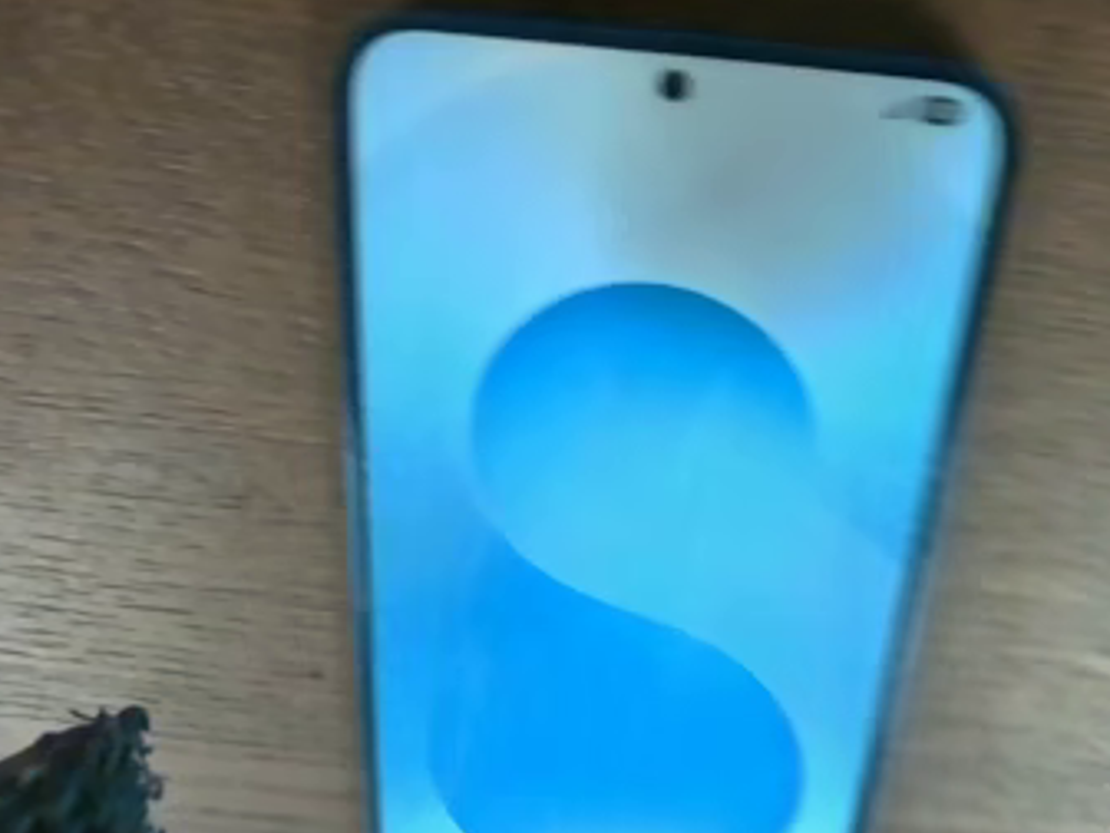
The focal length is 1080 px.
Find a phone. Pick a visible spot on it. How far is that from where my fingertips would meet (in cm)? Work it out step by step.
Where the fingertips would meet: at (654, 795), depth ≈ 9.5 cm
Phone: at (675, 219), depth ≈ 12.1 cm
Ahead = object depth - fingertip depth = 12.1 - 9.5 = 2.6 cm
Right of the fingertips ≈ 0.2 cm
Down from the fingertips ≈ -5.6 cm
Total distance = √(ahead² + right² + down²) = √(2.6² + 0.2² + (-5.6)²) = 6.2 cm
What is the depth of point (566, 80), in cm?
11.5
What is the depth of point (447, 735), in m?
0.157
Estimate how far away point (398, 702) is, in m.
0.155
